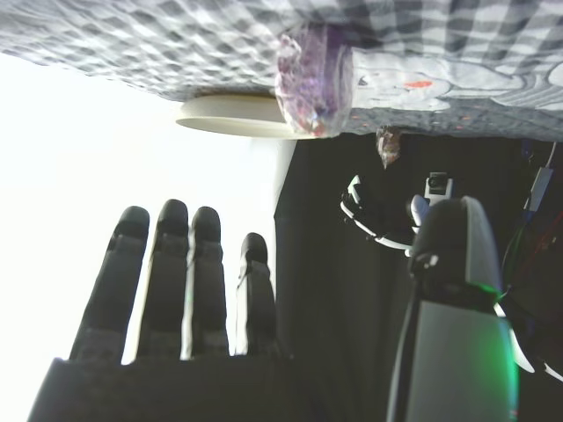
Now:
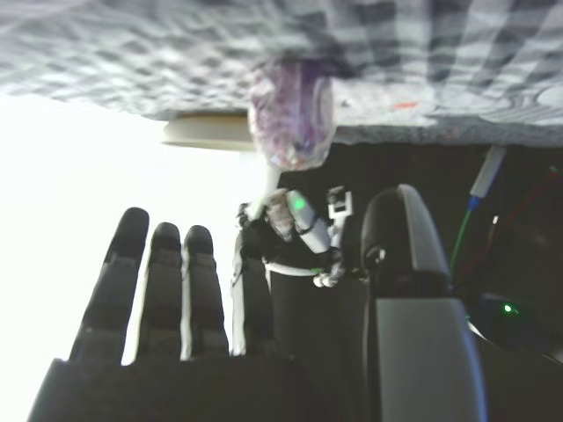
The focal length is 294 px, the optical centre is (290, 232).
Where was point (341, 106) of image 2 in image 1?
[358, 84]
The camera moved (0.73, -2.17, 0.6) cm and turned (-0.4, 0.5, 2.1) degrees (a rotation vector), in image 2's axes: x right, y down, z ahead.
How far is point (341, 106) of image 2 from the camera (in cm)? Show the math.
Match in image 1: (358, 84)
Lens distortion: small
With the camera's turn undone = (358, 84) rotated by (0.4, -0.5, -2.1) degrees = (350, 79)
Parallax in y = 79 − 106 = -27 px
Pixels from centre = 79 − 232 = -153 px
Depth = (focal length × move down − pixels from centre × move ahead) / parallax = (294 × (-2.17) − (-153) × 0.6) / (-27) = (-637.98 − (-91.8)) / (-27) = -546.18 / (-27) = 20.2 cm
